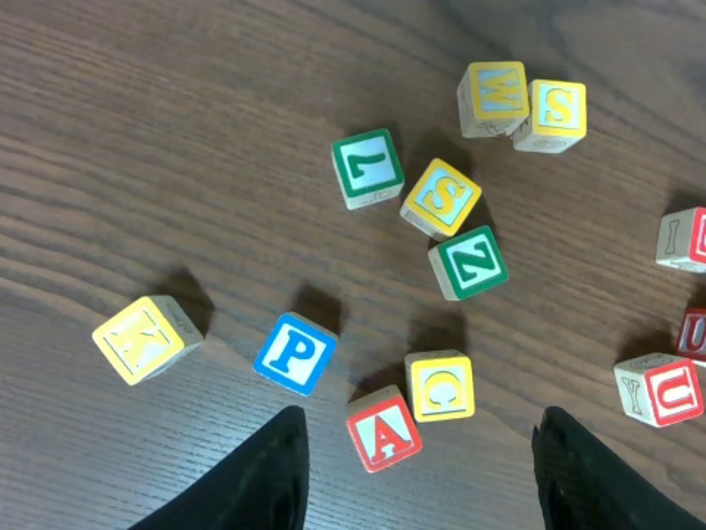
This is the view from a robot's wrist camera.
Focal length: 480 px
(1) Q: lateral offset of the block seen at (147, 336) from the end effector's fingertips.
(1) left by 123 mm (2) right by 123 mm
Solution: (1)
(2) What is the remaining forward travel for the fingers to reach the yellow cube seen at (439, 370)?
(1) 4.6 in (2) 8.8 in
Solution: (1)
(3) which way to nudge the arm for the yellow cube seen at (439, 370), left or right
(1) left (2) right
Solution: (2)
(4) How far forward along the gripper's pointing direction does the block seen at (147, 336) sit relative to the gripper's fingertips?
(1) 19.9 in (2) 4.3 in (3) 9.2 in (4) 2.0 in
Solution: (2)
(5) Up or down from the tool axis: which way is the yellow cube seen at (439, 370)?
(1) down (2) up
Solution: (1)
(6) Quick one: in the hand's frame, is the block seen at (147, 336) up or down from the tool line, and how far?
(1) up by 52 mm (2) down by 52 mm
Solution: (2)
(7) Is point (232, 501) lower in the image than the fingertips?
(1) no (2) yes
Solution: (2)
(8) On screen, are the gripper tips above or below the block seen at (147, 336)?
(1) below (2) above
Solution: (1)
